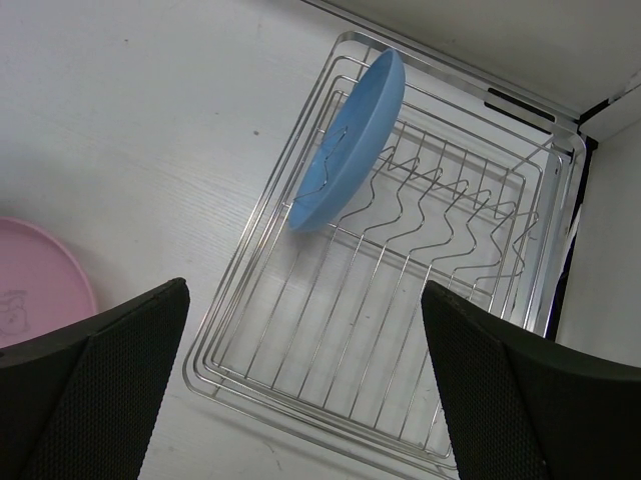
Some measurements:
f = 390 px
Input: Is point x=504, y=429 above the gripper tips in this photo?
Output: No.
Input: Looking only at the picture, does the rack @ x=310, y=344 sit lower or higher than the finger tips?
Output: Lower.
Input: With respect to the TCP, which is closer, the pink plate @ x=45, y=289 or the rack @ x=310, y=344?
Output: The rack.
